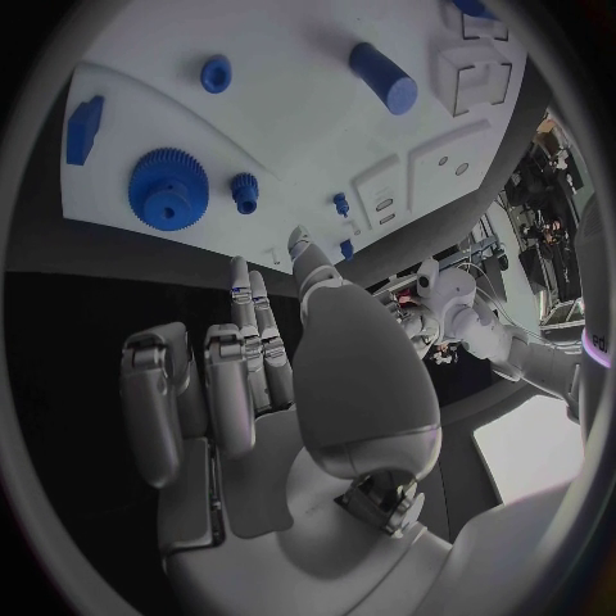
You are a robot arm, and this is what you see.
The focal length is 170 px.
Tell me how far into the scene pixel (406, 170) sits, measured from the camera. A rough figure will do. 15 cm
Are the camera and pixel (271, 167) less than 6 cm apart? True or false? false
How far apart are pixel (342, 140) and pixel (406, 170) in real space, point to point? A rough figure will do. 10 cm
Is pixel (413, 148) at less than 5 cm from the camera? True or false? false
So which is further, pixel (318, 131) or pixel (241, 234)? pixel (241, 234)
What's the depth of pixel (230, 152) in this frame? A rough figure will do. 9 cm
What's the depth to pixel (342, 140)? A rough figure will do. 11 cm
